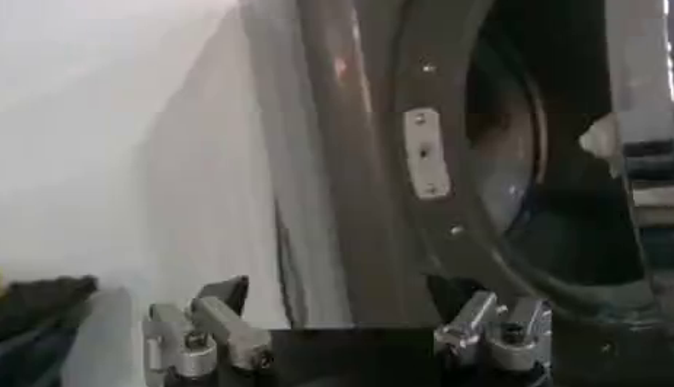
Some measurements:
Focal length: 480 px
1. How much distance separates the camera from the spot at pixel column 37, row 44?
96.3 cm.
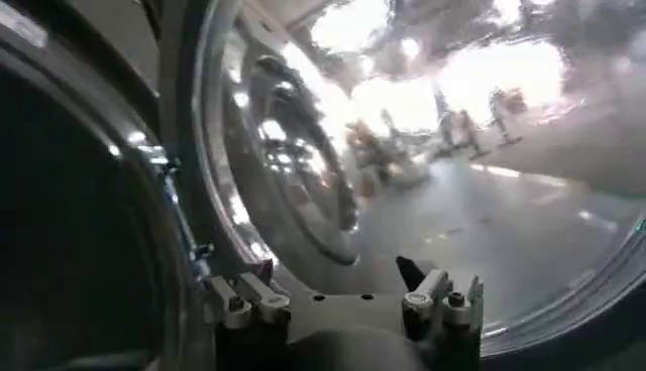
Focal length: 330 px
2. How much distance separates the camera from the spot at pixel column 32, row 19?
32.2 cm.
